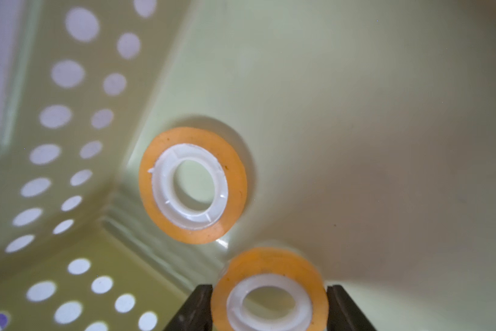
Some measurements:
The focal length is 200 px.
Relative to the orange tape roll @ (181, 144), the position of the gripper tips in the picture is lower.
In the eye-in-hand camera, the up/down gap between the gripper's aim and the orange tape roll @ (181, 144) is 2.3 inches up.
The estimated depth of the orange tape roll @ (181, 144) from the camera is 3.8 inches.
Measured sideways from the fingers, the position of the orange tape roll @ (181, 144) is 1.8 inches to the left.
